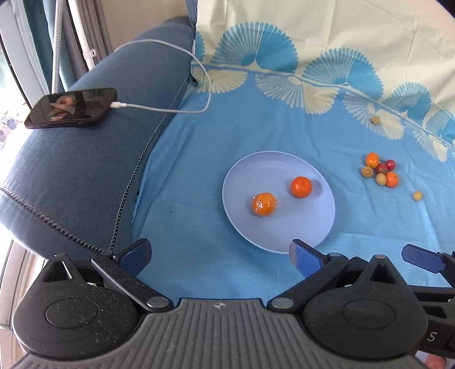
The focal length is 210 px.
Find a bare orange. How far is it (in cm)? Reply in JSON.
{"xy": [300, 186], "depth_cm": 34.5}
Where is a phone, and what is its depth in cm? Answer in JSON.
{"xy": [71, 108], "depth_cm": 23.0}
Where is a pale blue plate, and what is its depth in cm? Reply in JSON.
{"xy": [284, 236], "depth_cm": 31.6}
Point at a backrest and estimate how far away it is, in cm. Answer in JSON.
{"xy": [312, 34], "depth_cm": 44.4}
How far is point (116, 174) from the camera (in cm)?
27.7
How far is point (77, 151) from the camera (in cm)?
22.0
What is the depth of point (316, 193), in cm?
35.5
